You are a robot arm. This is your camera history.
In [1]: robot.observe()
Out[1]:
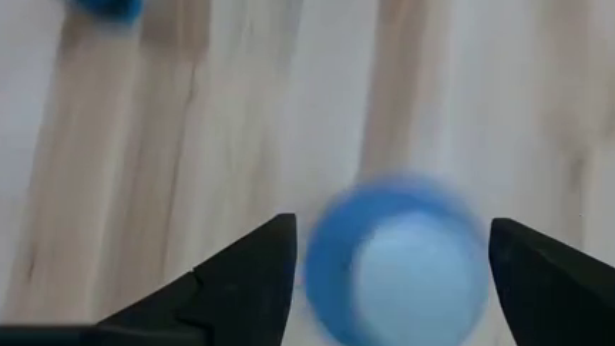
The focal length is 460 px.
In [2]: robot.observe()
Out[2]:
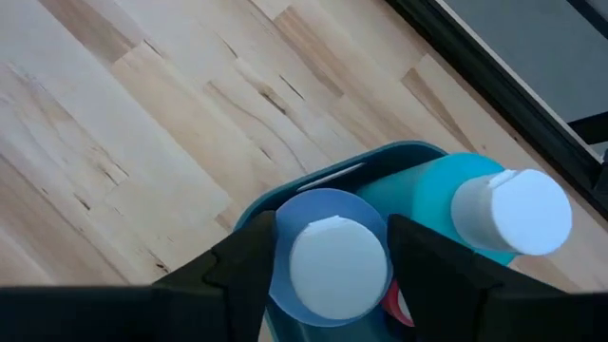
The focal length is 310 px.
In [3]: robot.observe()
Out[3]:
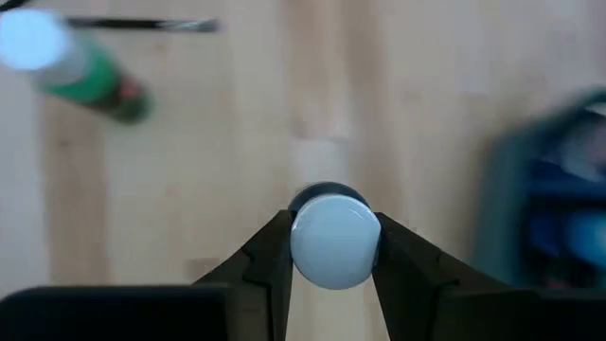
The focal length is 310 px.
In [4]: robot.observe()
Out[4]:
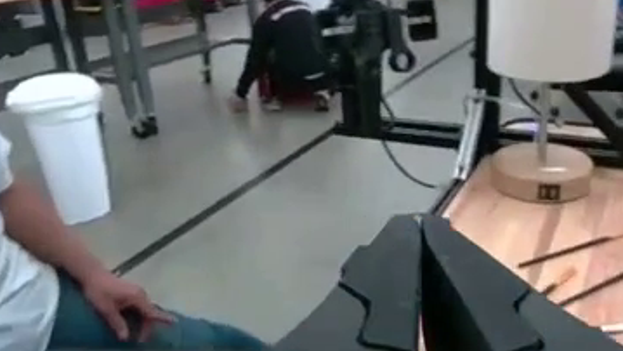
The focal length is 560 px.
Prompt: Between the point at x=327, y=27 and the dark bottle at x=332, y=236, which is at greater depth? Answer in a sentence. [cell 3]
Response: My answer is the point at x=327, y=27.

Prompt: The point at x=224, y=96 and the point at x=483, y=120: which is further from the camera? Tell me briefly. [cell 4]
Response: Farther: the point at x=224, y=96

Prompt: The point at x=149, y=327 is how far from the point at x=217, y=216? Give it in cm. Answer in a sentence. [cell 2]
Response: It comes to 21.3 cm.

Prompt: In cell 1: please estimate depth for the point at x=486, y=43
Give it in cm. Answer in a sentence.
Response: It's 26.1 cm away.

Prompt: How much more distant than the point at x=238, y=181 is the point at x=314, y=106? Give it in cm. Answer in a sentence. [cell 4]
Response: My estimate is 101.1 cm.

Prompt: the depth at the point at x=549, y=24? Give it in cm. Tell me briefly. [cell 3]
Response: About 27.7 cm from the camera.

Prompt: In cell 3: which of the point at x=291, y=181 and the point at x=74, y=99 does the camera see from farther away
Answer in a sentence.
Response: It would be the point at x=291, y=181.

